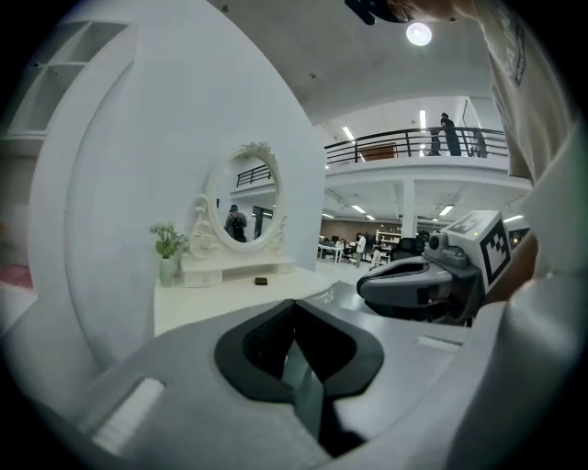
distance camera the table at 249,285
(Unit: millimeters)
682
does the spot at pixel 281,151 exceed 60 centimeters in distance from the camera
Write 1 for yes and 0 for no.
1
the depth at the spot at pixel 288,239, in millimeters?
1141
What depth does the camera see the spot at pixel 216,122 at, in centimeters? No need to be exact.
63
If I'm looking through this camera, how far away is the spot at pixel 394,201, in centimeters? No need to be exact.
387
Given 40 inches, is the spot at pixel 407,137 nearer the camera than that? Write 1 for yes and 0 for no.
0
